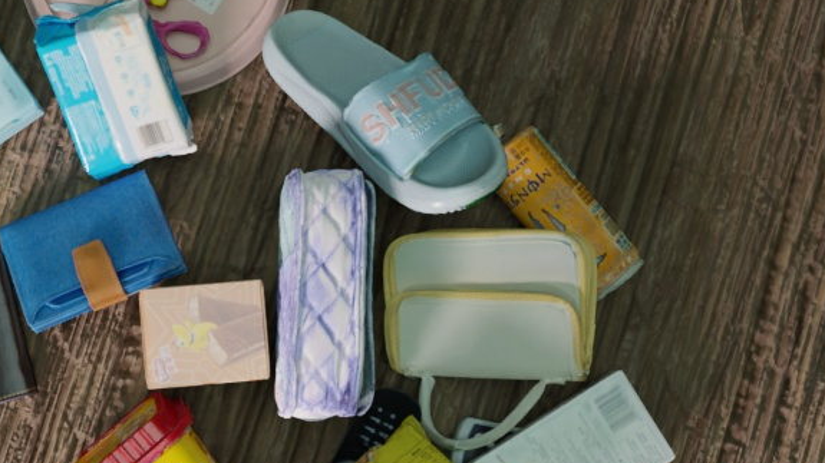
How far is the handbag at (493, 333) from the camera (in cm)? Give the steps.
Opposite edges: (490, 229), (490, 445)
Actual span: about 17.1 cm
Span in pixels = 445 - 229 = 216 px
Focal length: about 1320 px
Depth = focal length * actual span / span in pixels = 1320 * 17.1 / 216 = 104.5 cm
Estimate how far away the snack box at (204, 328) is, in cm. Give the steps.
Opposite edges: (141, 340), (267, 329)
Actual span: about 9.9 cm
Span in pixels = sqrt((267 - 141)^2 + (340 - 329)^2) = 126 px
Depth = focal length * actual span / span in pixels = 1320 * 9.9 / 126 = 103.7 cm
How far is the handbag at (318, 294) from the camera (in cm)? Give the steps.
Opposite edges: (323, 169), (323, 421)
Actual span: about 19.6 cm
Span in pixels = 421 - 169 = 252 px
Depth = focal length * actual span / span in pixels = 1320 * 19.6 / 252 = 102.7 cm
